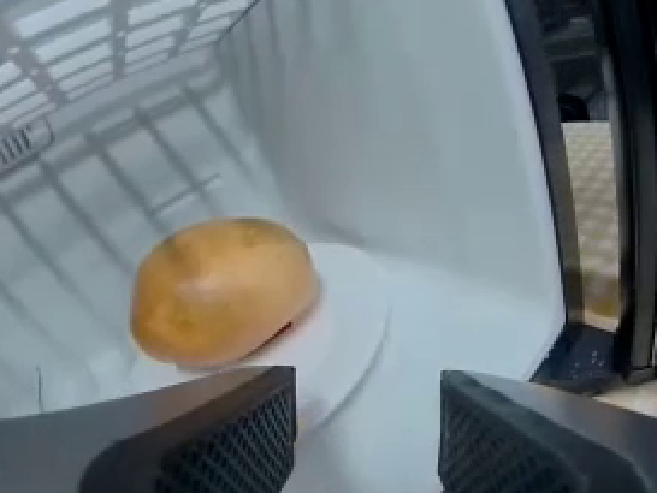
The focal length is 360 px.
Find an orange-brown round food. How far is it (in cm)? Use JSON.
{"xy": [222, 284], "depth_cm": 15.7}
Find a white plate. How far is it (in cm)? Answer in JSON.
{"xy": [333, 345], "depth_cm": 17.1}
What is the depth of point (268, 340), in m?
0.187
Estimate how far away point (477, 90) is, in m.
0.113
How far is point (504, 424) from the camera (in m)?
0.066
